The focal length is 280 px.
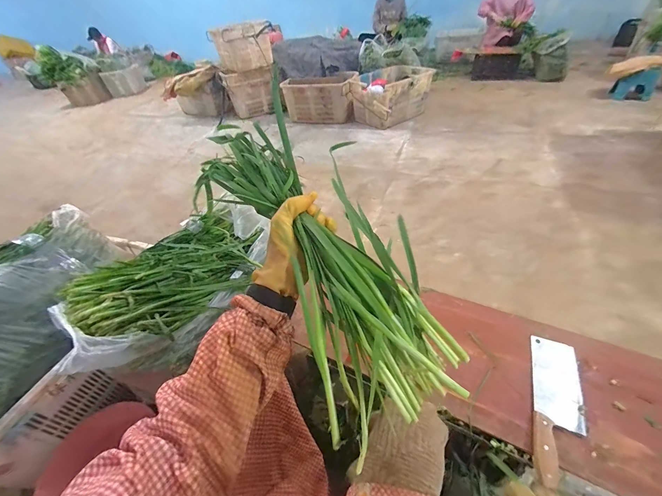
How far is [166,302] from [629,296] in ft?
5.03

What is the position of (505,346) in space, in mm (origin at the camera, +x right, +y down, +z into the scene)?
(383, 217, 616)

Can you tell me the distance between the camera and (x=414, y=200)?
5.463 ft

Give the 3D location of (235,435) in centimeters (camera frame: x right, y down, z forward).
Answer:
(-9.8, 19.2, 28.8)

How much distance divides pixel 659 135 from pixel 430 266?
6.364 ft

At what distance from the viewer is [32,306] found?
0.76 metres

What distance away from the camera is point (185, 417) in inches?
10.90

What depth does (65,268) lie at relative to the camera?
2.797 feet

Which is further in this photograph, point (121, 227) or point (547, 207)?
point (121, 227)

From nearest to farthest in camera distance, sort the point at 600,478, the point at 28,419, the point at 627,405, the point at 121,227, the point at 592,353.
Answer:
the point at 600,478
the point at 627,405
the point at 592,353
the point at 28,419
the point at 121,227

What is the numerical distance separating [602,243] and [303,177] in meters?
1.60

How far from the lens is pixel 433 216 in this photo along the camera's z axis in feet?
5.08

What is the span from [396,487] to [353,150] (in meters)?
2.13

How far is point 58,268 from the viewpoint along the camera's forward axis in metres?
0.84

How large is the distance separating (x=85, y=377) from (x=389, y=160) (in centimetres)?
196.0

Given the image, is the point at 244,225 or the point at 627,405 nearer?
the point at 627,405

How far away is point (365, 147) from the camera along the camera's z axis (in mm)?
2234

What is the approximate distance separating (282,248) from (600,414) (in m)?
0.66

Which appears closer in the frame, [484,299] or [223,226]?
[223,226]

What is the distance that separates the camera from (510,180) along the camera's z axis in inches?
67.94

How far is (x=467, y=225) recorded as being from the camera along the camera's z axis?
1.49 meters

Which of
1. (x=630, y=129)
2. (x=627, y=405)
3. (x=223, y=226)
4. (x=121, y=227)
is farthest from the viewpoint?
(x=630, y=129)

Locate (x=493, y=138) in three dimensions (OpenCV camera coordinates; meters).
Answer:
(1.256, -0.848, 2.165)
